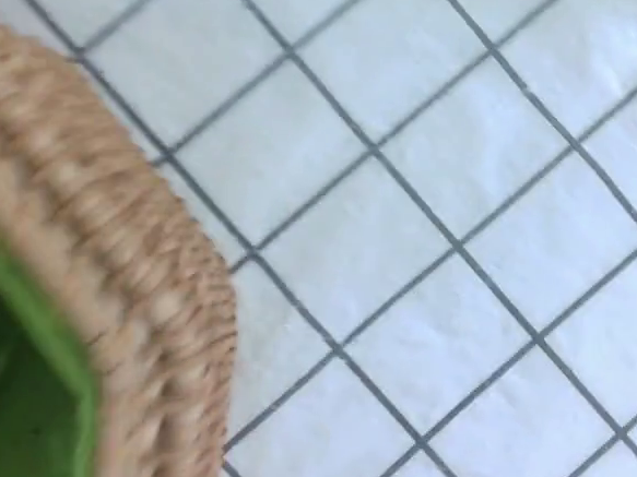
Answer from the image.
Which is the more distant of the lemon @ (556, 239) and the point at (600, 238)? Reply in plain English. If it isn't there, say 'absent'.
absent
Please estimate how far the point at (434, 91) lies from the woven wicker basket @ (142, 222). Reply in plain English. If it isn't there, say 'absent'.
I get 150 mm.
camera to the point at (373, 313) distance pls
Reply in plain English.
I'd estimate 309 mm.
